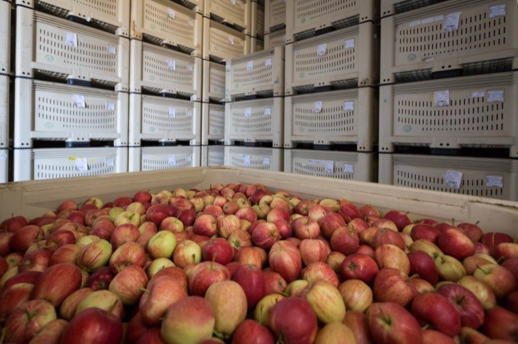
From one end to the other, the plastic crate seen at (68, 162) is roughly 3.8 ft.
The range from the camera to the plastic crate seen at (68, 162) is 11.8 ft.
